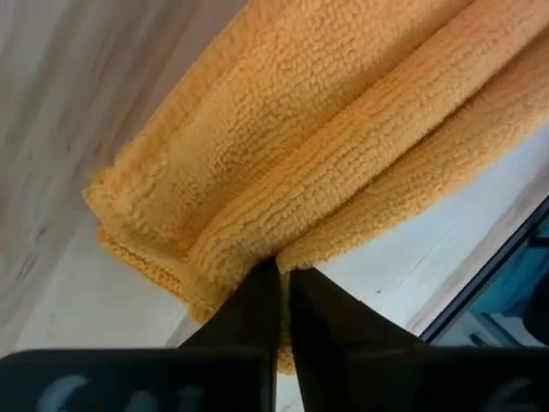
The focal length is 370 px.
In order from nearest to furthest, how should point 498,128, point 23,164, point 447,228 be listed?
point 23,164 < point 498,128 < point 447,228

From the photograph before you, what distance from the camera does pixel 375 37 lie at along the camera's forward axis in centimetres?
8.4

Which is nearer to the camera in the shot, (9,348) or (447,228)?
(9,348)

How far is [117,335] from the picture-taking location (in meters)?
0.108

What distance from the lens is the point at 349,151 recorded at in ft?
0.291

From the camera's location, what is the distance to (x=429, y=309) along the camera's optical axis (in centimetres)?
19.0

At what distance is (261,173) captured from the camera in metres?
0.090

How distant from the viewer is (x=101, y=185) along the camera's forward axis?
0.080 metres

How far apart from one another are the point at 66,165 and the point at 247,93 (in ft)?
0.141

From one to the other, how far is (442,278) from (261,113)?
0.137 meters

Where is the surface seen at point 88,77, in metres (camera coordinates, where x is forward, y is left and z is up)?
(0.071, 0.037, 0.026)

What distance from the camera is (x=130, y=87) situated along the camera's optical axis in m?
0.076

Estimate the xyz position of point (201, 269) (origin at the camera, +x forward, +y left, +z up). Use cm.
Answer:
(9.2, 1.8, -1.6)

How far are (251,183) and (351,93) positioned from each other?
1.26 inches

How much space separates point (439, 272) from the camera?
0.174 m

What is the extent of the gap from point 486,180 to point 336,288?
100mm

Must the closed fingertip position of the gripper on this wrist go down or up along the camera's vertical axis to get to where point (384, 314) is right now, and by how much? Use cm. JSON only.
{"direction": "down", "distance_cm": 3.0}

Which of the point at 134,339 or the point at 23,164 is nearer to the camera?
the point at 23,164

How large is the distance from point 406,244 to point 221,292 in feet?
0.289

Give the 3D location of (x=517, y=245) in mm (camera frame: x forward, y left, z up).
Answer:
(189, -118, -19)

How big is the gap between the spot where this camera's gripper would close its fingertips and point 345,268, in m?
0.045

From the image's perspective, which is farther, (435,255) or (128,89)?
(435,255)

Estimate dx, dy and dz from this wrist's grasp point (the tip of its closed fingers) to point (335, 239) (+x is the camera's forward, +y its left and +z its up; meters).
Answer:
(-0.011, -0.015, 0.011)

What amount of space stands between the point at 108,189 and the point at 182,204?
0.017 metres

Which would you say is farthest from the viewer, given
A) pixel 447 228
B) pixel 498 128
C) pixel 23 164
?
pixel 447 228

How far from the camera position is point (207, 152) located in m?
0.083

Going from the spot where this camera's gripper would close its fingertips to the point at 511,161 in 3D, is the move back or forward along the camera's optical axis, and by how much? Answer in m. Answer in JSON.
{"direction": "forward", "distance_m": 0.041}
